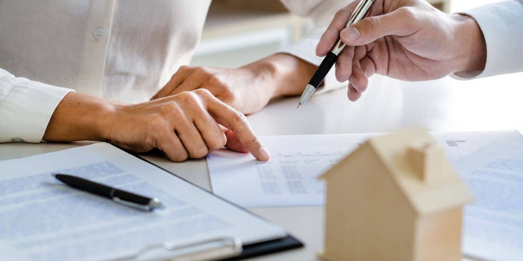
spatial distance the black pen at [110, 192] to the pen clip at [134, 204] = 3.2 cm
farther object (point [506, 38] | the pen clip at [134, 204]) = Point [506, 38]
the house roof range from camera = 69.7 cm
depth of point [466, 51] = 125.5 cm
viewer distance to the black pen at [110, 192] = 84.4 cm
